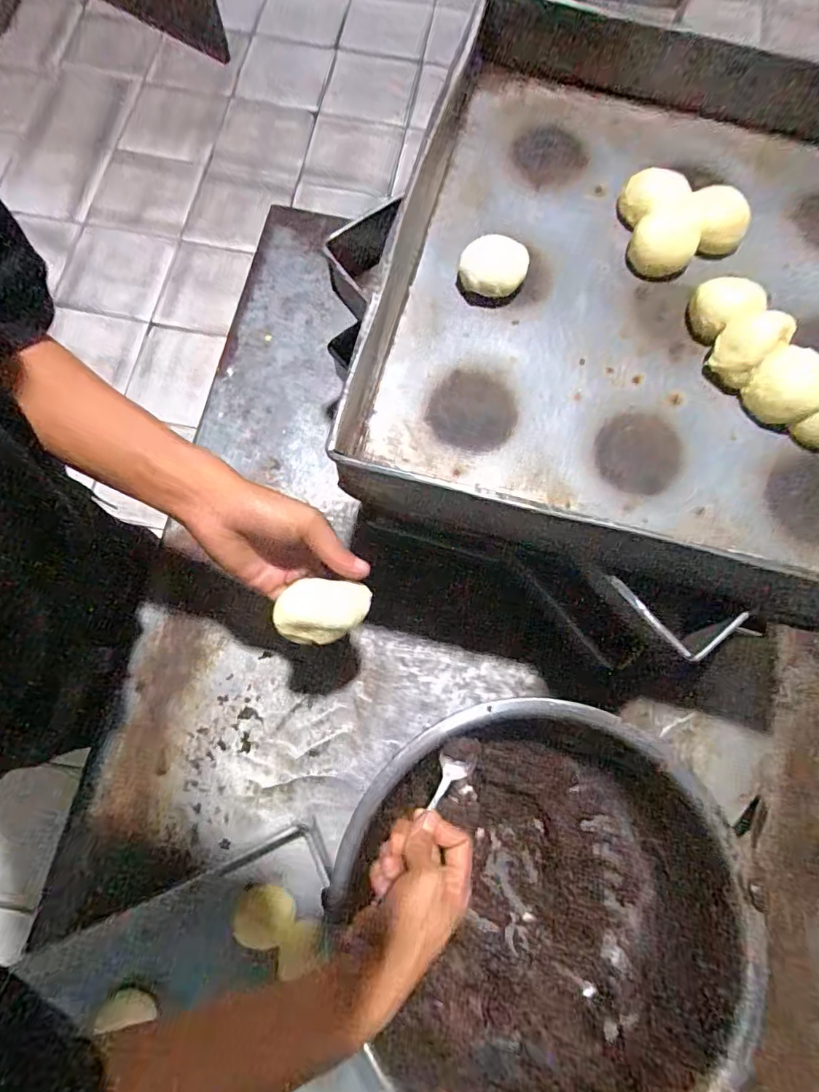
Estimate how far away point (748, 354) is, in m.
0.384
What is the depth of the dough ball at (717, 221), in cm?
43.4
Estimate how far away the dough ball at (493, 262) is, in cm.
42.4
